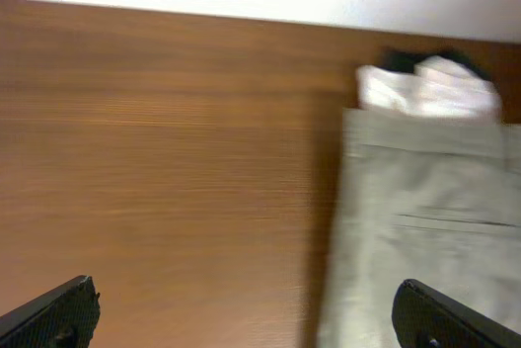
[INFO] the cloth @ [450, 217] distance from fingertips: 317 mm
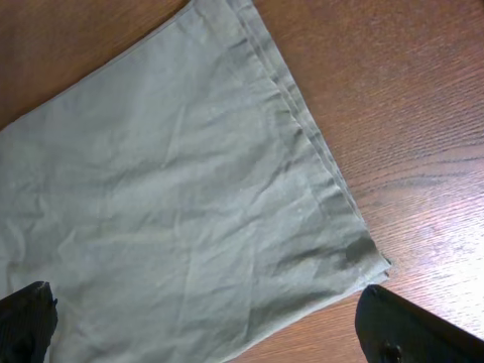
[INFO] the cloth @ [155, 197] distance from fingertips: 207 mm
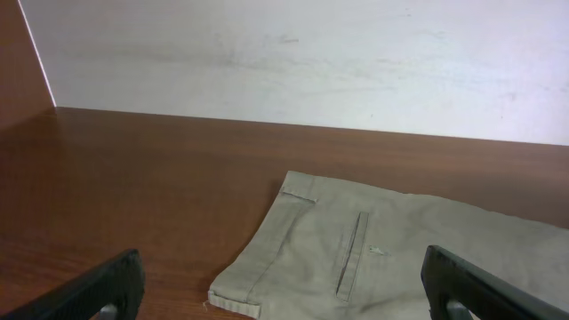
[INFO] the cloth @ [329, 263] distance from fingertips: 229 mm
